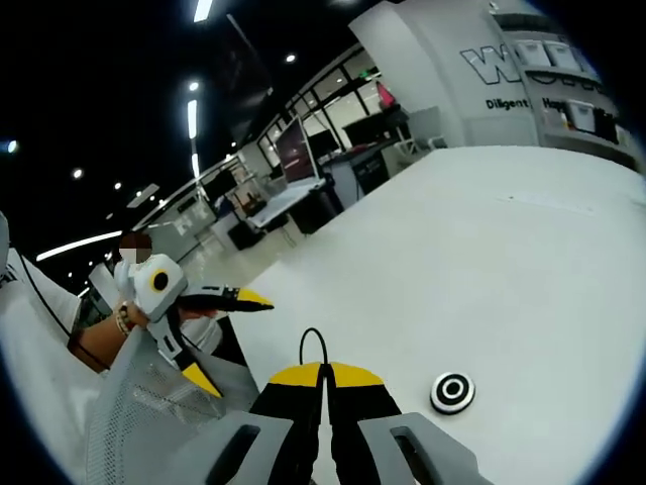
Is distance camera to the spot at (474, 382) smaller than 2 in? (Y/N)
N
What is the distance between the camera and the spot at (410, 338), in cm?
approx. 23 cm
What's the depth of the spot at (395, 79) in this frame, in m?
approx. 1.65 m
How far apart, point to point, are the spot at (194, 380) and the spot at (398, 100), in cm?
approx. 268 cm
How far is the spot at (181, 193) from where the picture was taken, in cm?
approx. 421 cm
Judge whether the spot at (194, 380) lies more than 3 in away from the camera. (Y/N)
Y
